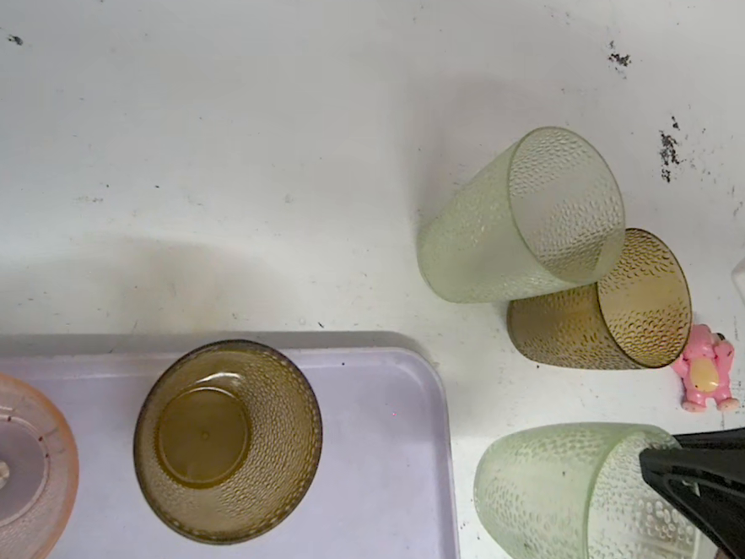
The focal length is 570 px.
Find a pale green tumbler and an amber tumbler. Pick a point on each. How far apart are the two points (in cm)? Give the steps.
Pale green tumbler: at (569, 508), depth ≈ 21.7 cm
Amber tumbler: at (631, 304), depth ≈ 37.7 cm
Difference in the image plane ≈ 11.1 cm
Depth difference = 37.7 - 21.7 = 16.0 cm
Straight-line distance = √(difference in the image plane² + depth difference²) = √(11.1² + 16.0²) = 19.5 cm
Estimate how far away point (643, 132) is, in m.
0.512
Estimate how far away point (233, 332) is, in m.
0.315
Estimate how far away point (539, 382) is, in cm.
40.4
